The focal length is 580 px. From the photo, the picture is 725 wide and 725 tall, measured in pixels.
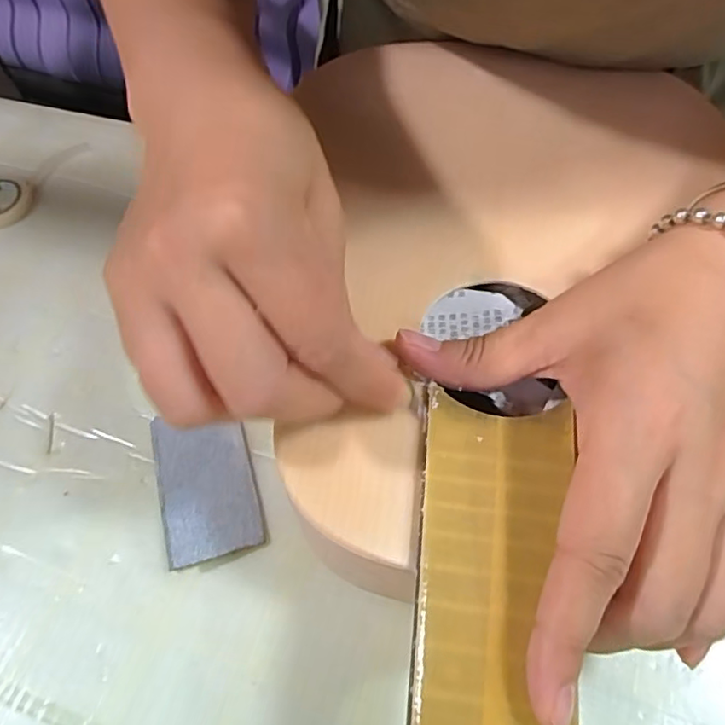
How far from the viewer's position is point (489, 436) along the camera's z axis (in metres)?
0.189

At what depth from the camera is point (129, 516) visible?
26.3 cm

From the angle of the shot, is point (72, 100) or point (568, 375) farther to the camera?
point (72, 100)

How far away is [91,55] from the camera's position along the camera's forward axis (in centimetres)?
129.3

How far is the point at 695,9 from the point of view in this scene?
0.641ft

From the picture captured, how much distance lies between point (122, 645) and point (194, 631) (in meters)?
0.029

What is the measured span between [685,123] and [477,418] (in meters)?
0.188

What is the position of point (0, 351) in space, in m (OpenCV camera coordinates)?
(-0.195, -0.006, 0.314)

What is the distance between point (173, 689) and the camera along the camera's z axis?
22.3 cm

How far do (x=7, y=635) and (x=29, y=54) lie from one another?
143.5cm

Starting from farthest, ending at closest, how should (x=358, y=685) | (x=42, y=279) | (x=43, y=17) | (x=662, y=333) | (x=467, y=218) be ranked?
1. (x=43, y=17)
2. (x=42, y=279)
3. (x=467, y=218)
4. (x=358, y=685)
5. (x=662, y=333)

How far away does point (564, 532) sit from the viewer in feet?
0.509

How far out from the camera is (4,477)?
0.276m

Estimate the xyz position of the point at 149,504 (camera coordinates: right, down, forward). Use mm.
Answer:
(-97, 65, 265)

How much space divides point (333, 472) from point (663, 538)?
0.096m

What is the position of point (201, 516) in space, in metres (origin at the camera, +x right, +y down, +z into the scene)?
(-0.070, 0.067, 0.253)

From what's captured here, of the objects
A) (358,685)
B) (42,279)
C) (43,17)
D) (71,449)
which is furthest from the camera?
(43,17)

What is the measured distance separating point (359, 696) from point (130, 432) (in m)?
0.158

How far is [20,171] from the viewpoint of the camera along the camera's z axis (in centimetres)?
38.4

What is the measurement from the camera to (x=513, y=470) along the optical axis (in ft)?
0.599

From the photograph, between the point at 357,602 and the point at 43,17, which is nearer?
the point at 357,602

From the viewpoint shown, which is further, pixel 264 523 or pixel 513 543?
pixel 264 523

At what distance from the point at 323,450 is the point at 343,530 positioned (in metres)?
0.027
